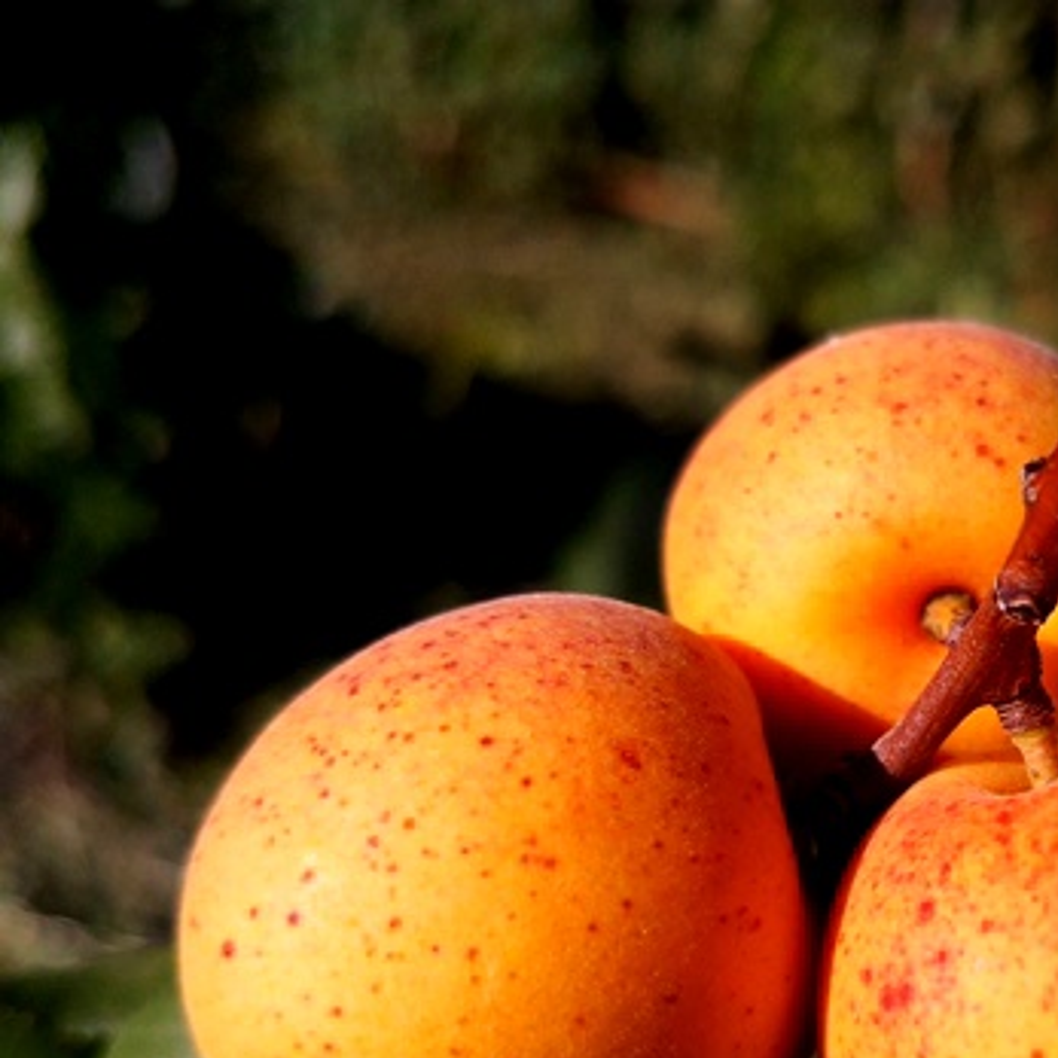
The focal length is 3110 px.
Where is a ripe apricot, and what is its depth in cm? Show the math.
Location: (873, 529)
Edges: (757, 687), (1025, 339)
Apparent span = √((1025 − 757)² + (687 − 339)²) = 439 px
True span ≈ 4.3 cm
Depth = focal length × true span / apparent span = 3110 × 4.3 / 439 = 30.5 cm
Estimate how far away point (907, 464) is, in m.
0.30
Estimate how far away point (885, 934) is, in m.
0.27
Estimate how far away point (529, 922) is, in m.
0.26
